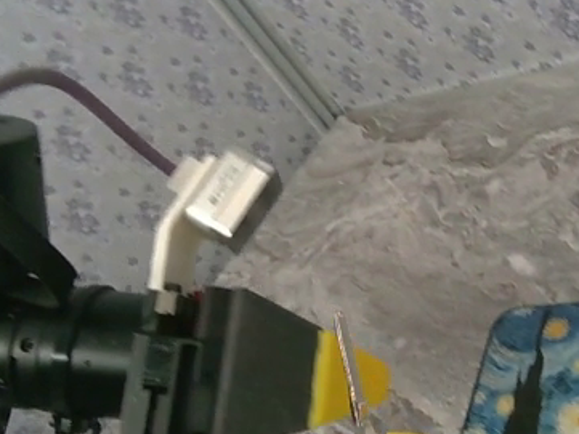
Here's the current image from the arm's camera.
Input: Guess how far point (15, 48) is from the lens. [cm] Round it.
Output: 75 cm.
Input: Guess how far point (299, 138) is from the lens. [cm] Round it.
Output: 97 cm.
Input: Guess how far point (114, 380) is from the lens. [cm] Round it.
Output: 26 cm.
